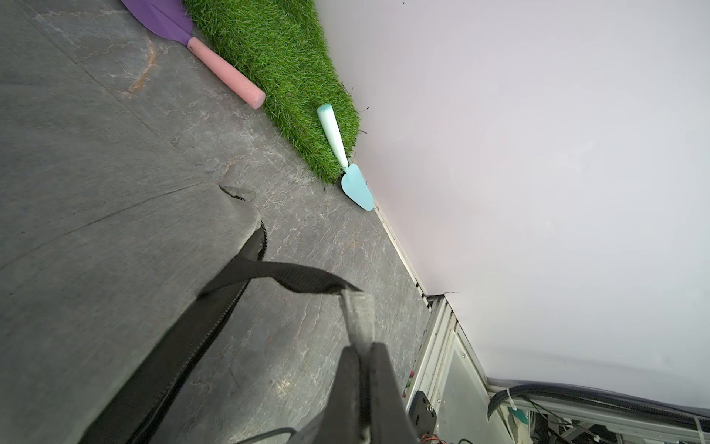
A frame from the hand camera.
Where along the depth axis is the point at 343,145, counting from the camera?
=> 45.1 centimeters
Where in the image do you see the artificial grass, and how far from the camera (in cm)?
=> 276,69, 36.1 centimeters
For this image, determine the depth of the purple trowel at 162,20.
=> 29.9 centimeters
Which is the more faraway one, the point at 601,20 or the point at 591,382?
=> the point at 591,382
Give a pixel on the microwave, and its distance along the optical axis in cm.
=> no microwave in this image
Give a pixel on the turquoise trowel, and its distance along the optical axis in cm.
=> 357,188, 47.9 centimeters
